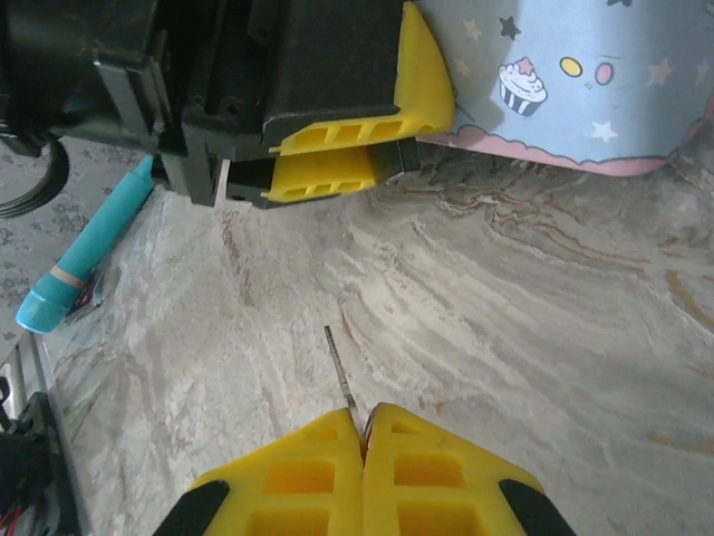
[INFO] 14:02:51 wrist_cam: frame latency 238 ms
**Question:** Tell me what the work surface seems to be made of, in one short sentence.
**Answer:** It seems to be made of marble or a marble-look material.

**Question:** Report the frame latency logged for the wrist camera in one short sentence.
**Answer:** The logged frame latency is 238 ms.

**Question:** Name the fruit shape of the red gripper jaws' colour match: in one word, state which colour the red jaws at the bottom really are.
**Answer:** Yellow

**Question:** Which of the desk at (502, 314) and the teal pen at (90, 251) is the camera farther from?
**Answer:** teal pen

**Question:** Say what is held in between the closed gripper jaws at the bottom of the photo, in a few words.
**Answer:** A thin strip of metal

